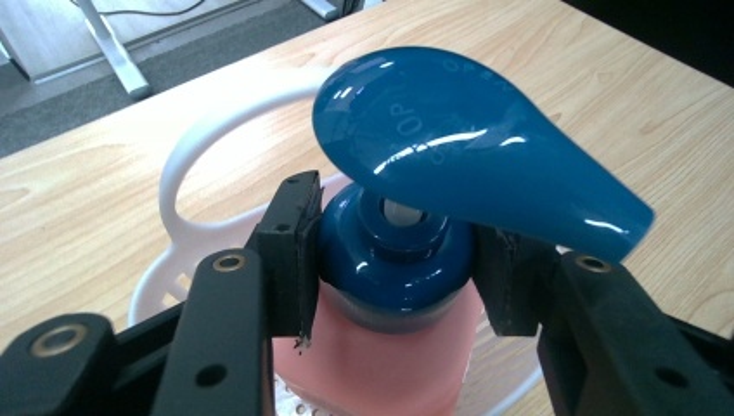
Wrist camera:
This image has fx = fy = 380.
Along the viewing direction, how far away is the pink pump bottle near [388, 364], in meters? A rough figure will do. 0.09 meters from the camera.
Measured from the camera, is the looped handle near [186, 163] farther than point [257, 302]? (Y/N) Y.
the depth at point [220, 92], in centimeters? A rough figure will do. It's 31 centimeters away.
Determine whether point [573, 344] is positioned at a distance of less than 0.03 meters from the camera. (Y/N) N.
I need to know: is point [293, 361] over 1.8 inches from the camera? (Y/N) Y.
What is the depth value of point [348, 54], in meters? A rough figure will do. That's 0.34 meters.
